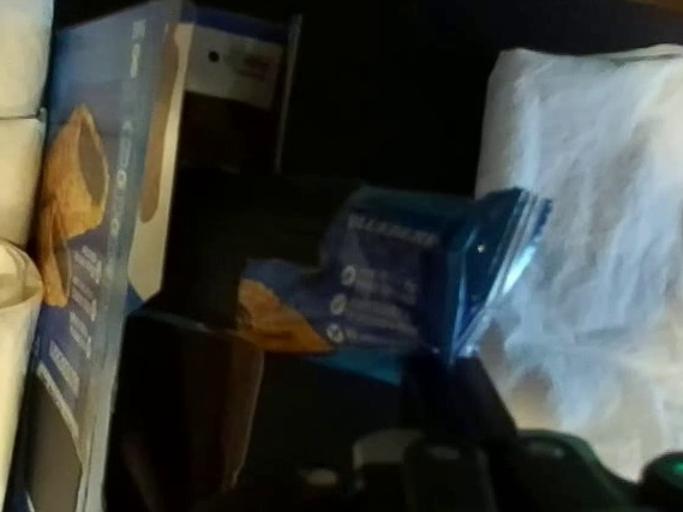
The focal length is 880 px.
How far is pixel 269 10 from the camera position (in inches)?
15.22

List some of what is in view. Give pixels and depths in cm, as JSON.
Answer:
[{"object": "open box", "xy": [84, 303], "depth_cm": 25.1}, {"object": "bar", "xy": [397, 265], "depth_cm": 16.0}]

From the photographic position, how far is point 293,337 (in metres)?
0.170

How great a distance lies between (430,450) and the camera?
0.128 meters

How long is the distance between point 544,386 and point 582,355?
36mm

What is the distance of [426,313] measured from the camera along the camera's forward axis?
0.157 m

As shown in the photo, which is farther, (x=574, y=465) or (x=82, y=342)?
(x=82, y=342)

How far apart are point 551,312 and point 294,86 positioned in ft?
0.615

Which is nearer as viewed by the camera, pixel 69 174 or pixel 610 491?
pixel 610 491

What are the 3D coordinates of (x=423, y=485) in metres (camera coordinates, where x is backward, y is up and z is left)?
(-0.117, -0.031, -0.011)

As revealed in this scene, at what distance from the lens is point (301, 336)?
169mm

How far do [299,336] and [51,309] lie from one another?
6.43 inches

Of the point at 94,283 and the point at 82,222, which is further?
the point at 82,222

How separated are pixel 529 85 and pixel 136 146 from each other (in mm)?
268

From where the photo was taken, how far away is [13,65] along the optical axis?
0.321m

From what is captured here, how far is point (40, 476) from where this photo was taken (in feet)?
0.967

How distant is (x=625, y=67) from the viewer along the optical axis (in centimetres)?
46.0

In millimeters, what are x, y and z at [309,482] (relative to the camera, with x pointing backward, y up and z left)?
(-117, -31, 4)
